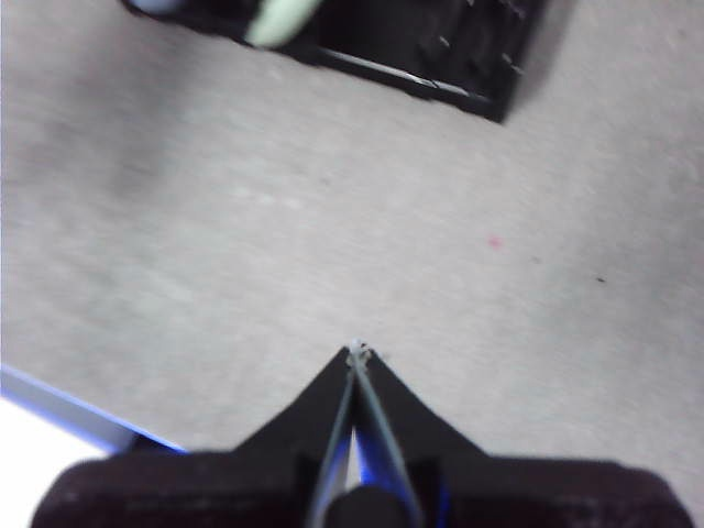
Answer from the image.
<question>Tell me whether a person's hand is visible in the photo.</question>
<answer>No, there is no person's hand in view.</answer>
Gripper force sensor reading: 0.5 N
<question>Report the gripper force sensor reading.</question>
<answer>The gripper force sensor reads 0.5 N.</answer>
<question>Using depth, how far is the point at [216, 331] from the point at [452, 175]? Measure in centimeters.</question>
<answer>About 24.6 centimetres</answer>
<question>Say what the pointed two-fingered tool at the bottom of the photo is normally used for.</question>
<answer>It is normally used for gripping and picking up objects.</answer>
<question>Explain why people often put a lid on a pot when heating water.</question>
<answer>A lid keeps heat in, so the water boils faster.</answer>
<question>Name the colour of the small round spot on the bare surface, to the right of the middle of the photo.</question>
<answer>Pinkish red</answer>
<question>Calculate the distance from the point at [440, 374] to the rack near [441, 48]. Measure in centimeters.</question>
<answer>About 28.1 centimetres</answer>
<question>Estimate depth: the rack near [441, 48]. Measure in centimeters.</question>
<answer>About 43.8 centimetres</answer>
